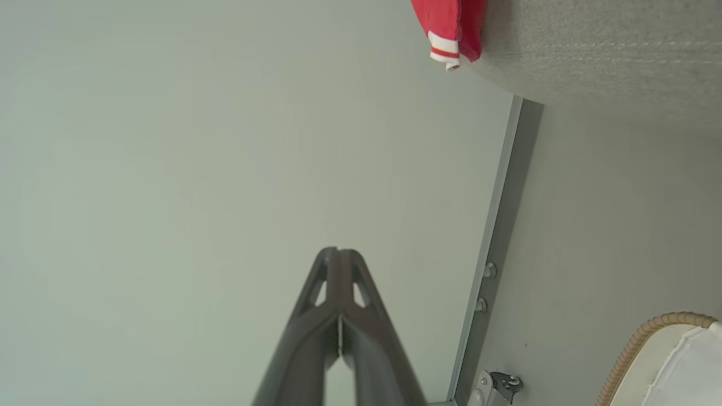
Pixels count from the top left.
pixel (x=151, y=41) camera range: 23.6 inches
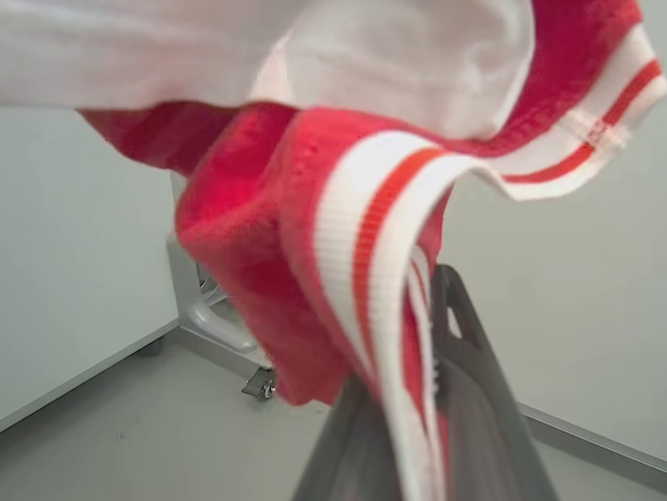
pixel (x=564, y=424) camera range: 27.0 inches
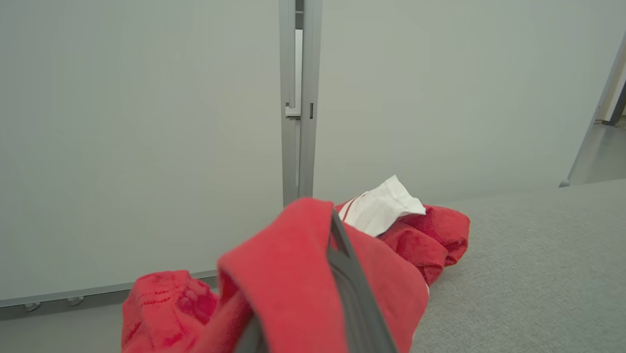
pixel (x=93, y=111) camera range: 22.6 inches
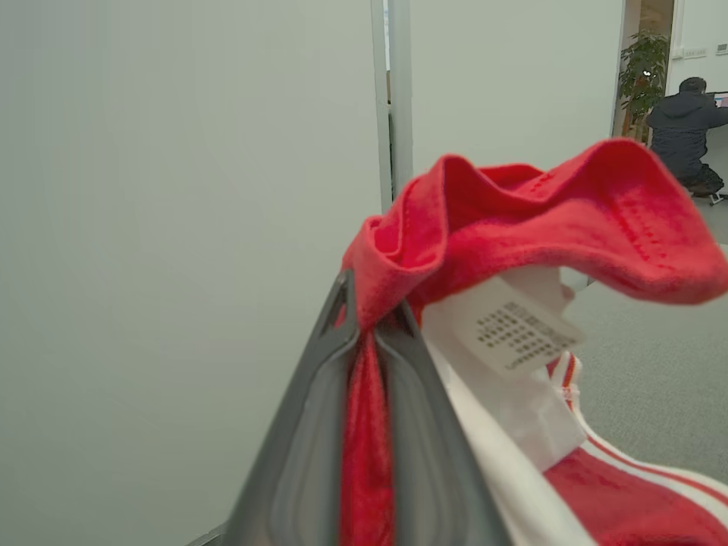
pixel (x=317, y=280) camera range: 26.9 inches
